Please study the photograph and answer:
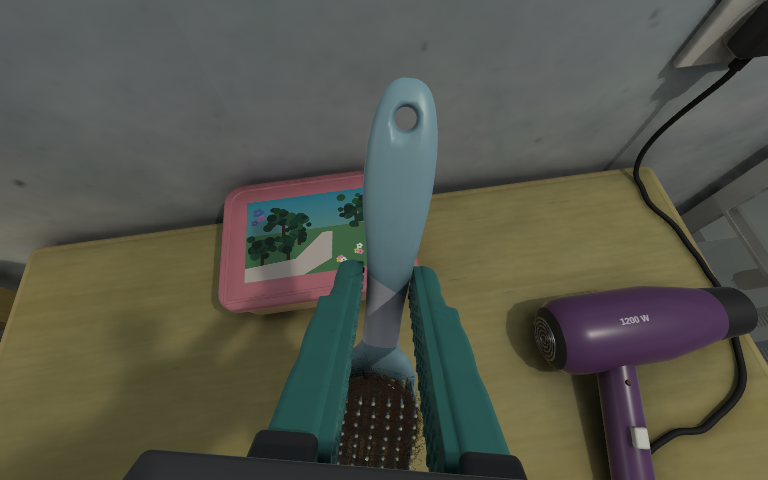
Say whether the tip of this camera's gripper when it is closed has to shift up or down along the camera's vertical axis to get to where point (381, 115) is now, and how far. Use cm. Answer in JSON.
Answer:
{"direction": "up", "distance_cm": 6.6}

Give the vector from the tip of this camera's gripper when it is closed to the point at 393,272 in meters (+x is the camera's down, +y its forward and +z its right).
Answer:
(-0.005, -0.016, 0.003)

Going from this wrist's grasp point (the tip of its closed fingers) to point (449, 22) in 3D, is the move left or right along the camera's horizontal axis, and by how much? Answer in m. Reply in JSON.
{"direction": "right", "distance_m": 0.048}

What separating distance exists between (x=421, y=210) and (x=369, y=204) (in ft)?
0.070

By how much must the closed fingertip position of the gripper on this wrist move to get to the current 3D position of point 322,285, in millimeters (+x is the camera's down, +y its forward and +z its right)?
(25, 169, -60)

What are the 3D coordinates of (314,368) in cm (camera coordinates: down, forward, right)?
(3.3, 9.1, -1.8)

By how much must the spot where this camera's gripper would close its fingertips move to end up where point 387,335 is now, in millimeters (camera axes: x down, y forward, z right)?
(26, -4, 0)

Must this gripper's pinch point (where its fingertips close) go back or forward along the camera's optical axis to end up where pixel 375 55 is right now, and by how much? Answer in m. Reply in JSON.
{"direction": "forward", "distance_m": 0.110}

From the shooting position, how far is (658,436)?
12.81 inches

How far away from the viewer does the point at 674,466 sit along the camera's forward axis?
1.034ft

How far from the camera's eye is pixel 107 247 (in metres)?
0.430

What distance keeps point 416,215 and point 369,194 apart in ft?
0.069

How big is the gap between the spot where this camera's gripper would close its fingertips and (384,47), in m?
0.199

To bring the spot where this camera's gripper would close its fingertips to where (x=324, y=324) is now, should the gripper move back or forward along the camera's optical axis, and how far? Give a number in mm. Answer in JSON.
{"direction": "back", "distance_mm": 57}

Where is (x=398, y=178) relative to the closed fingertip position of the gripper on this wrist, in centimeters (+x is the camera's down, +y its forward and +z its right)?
(-4.3, -3.0, 0.4)

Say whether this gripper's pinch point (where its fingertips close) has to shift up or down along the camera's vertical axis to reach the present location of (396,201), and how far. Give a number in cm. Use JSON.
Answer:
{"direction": "up", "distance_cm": 3.4}

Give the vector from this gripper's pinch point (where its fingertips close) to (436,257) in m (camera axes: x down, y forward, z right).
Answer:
(0.002, 0.243, 0.060)

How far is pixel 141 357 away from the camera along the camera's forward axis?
14.63 inches

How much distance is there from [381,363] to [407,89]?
12.5 centimetres

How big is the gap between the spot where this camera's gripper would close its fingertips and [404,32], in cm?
20.0
